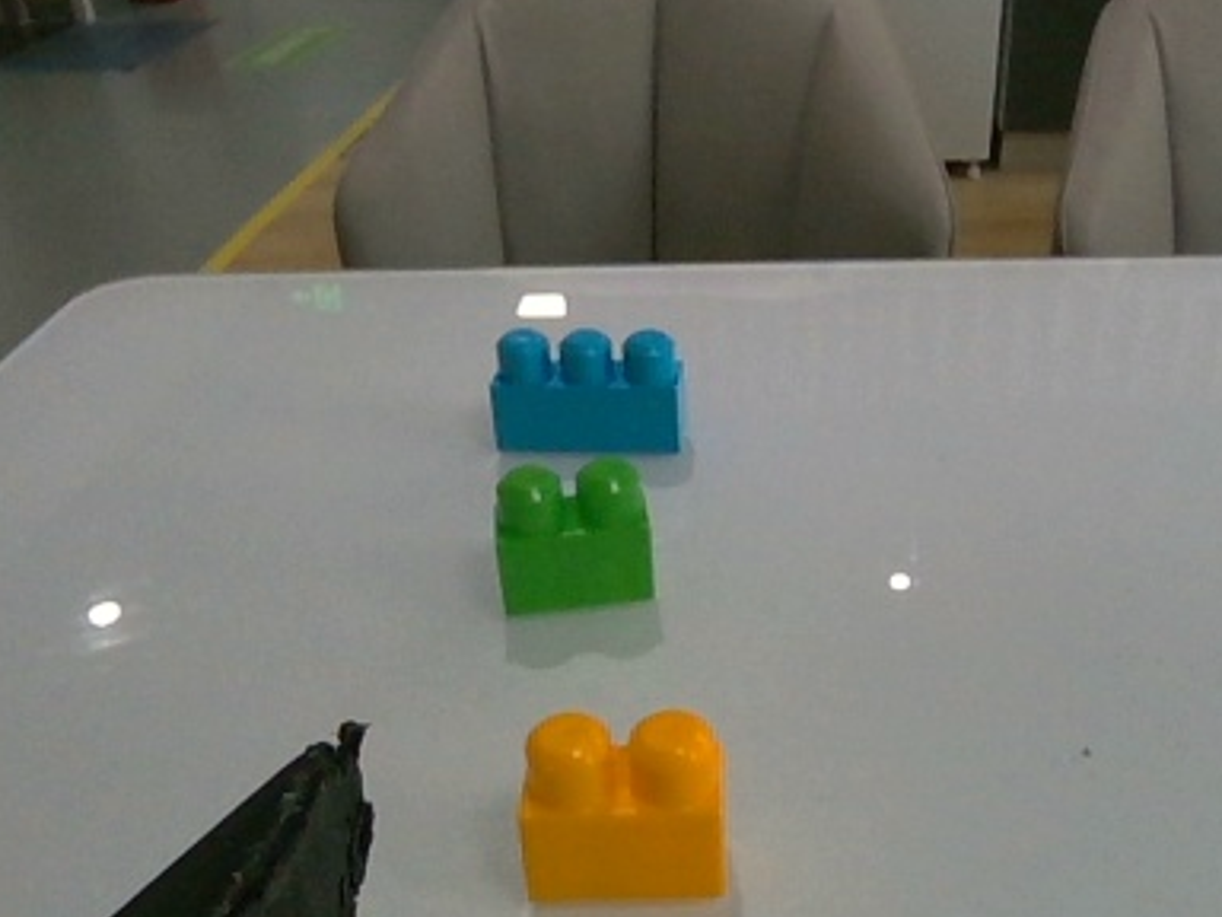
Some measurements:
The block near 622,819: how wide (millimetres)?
Approximately 62 mm.
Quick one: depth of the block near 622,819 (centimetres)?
It's roughly 38.3 cm from the lens.
